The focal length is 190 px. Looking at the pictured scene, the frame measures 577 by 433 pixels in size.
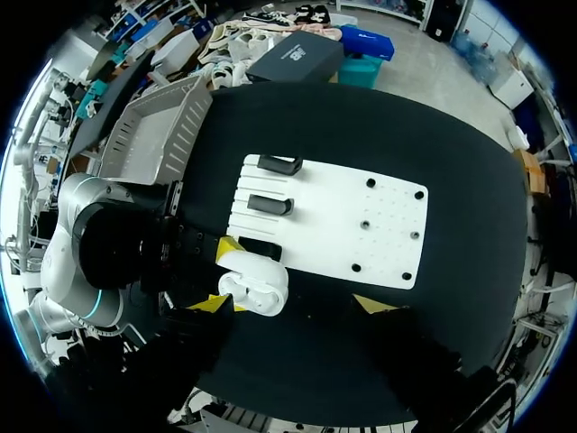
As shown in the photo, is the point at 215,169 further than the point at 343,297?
Yes

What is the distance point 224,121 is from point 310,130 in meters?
0.177

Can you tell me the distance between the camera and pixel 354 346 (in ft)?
0.814

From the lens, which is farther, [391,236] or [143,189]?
[143,189]

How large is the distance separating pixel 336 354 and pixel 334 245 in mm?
182

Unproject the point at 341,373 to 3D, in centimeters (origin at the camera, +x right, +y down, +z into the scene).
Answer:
(8.4, 25.3, 24.7)

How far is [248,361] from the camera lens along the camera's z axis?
10.87 inches

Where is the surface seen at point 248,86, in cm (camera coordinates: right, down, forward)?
(-9.5, -30.3, 32.0)

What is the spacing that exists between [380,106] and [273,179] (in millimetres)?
237

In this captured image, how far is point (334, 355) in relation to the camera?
9.94 inches

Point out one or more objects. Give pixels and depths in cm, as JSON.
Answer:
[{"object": "case", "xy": [253, 281], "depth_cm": 12.3}]

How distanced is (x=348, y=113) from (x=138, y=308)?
637 mm

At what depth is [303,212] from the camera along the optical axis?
10.60 inches

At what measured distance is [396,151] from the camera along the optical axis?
25.8 centimetres

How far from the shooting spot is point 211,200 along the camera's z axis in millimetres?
307

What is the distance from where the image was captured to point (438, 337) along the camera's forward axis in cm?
21.9

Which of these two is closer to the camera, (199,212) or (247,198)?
(247,198)

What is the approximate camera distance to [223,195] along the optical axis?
304 millimetres
